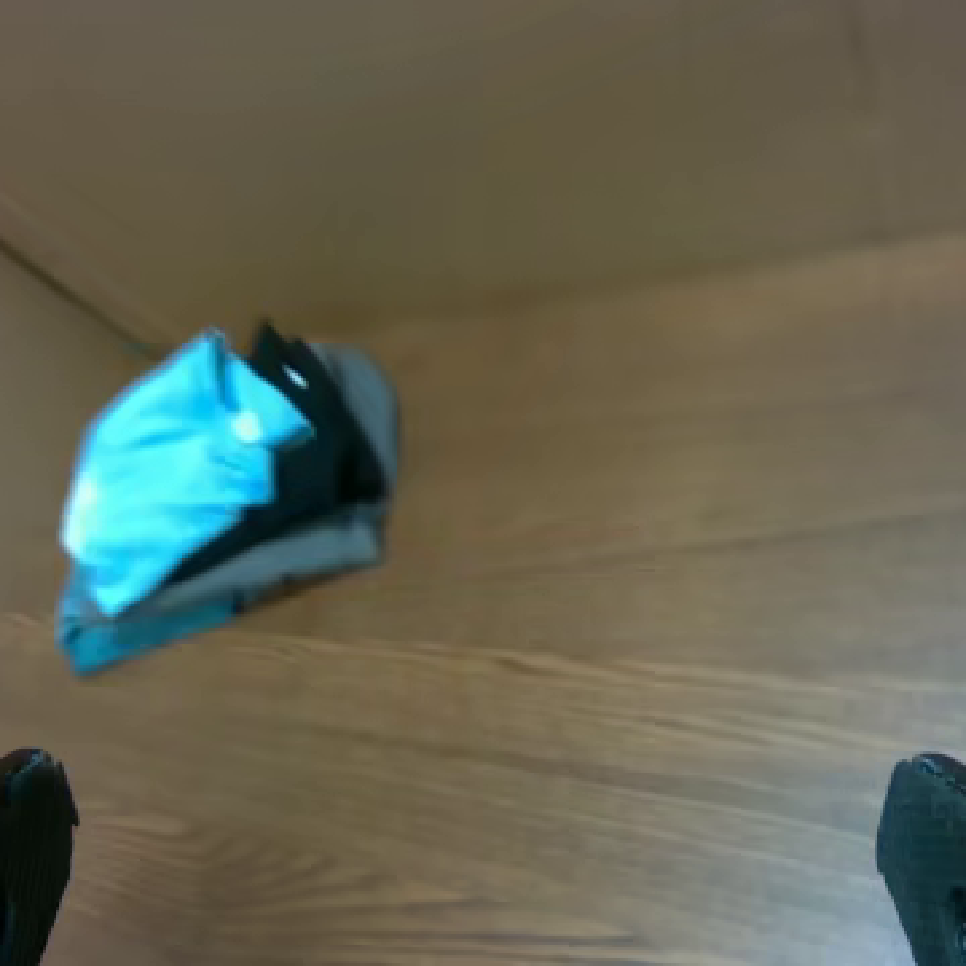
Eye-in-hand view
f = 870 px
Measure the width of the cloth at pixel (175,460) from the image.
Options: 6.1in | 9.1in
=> 9.1in
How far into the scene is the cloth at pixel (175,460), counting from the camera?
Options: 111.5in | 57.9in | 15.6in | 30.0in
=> 30.0in
